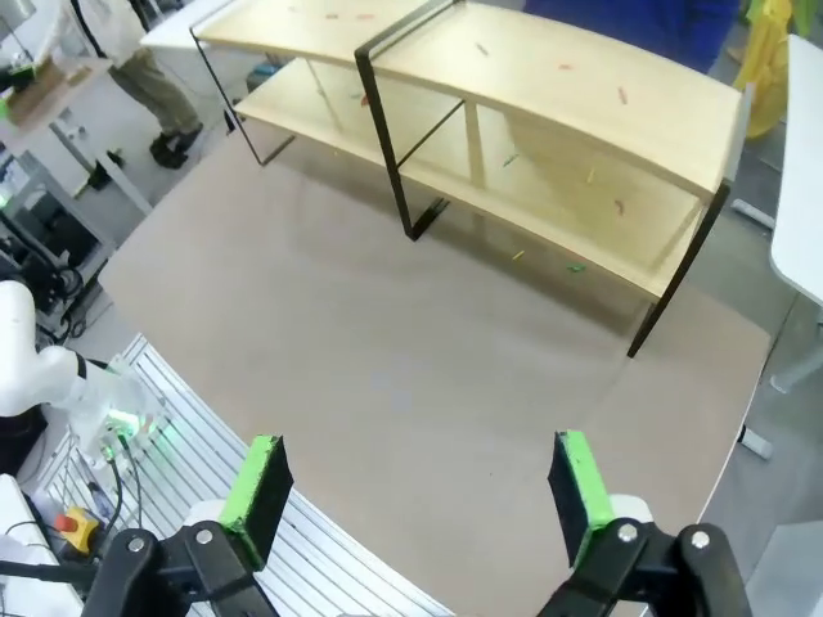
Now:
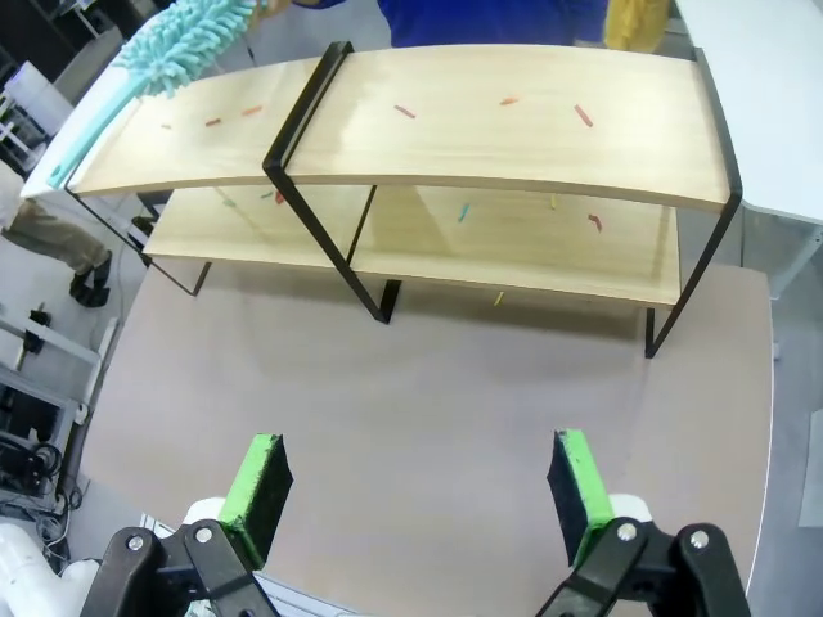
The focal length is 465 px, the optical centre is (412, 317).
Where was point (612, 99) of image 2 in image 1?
[654, 93]
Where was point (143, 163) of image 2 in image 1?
[262, 29]
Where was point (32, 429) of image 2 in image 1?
[66, 251]
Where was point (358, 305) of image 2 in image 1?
[396, 217]
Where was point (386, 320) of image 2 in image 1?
[414, 238]
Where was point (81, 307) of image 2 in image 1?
[155, 165]
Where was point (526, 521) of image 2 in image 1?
[459, 450]
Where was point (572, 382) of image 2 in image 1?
[551, 347]
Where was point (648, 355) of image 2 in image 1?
[630, 353]
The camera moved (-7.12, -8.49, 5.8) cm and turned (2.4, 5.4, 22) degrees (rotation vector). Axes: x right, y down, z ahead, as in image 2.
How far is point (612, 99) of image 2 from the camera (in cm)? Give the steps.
Match in image 1: (654, 93)
Lens distortion: too large to triangulate
Depth ≈ 36.1 cm
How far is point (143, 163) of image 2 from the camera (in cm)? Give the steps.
Match in image 1: (262, 29)
Lens distortion: too large to triangulate
Depth ≈ 51.0 cm
